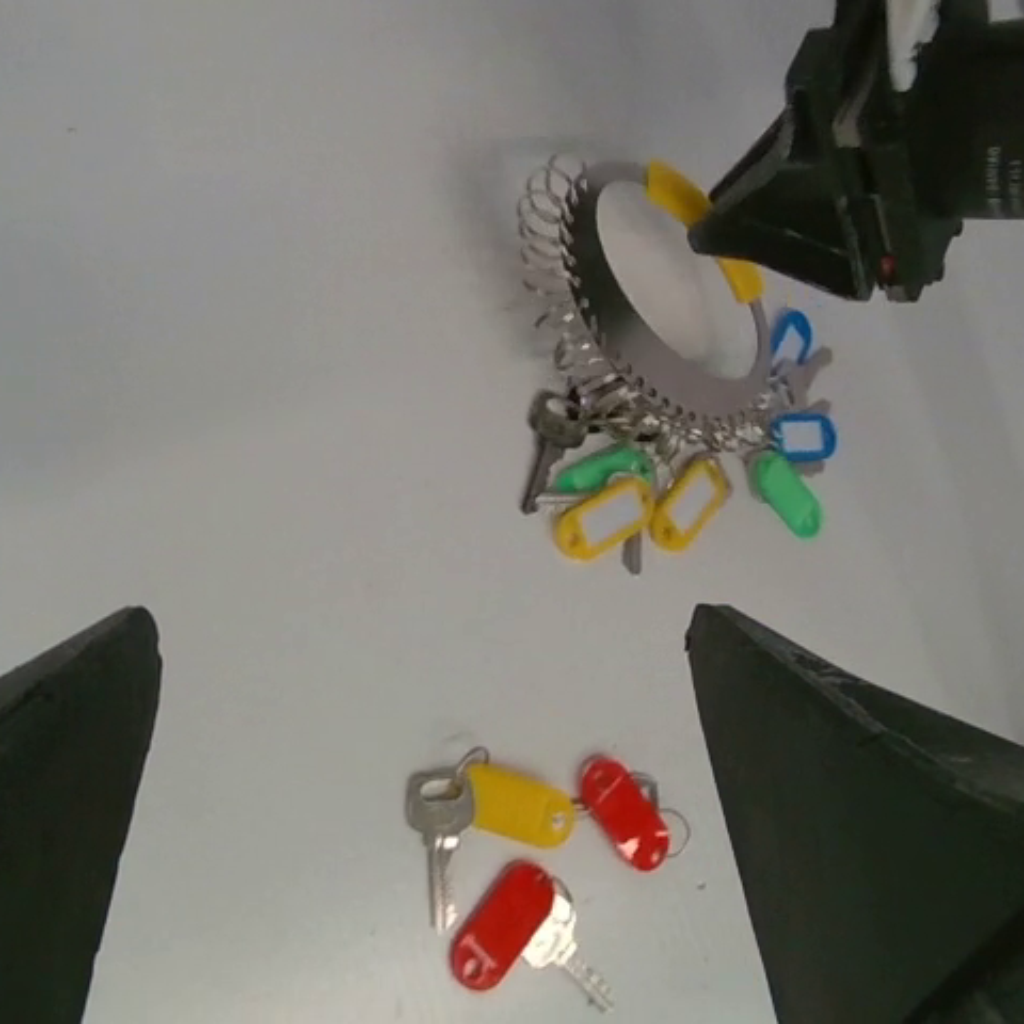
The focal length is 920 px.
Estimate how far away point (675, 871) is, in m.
0.365
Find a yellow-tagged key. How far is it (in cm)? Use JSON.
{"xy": [525, 811], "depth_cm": 33.2}
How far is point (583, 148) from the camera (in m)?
0.416
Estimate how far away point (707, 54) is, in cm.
47.0
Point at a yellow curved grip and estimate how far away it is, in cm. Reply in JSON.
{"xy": [670, 190], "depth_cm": 37.0}
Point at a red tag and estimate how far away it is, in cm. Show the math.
Position in the image: (626, 816)
Edges: (587, 762), (662, 862)
Apparent size = √((662 − 587)² + (862 − 762)²) = 125 px
True size ≈ 5.0 cm
Distance = focal length × true size / apparent size = 920 × 5.0 / 125 = 36.8 cm
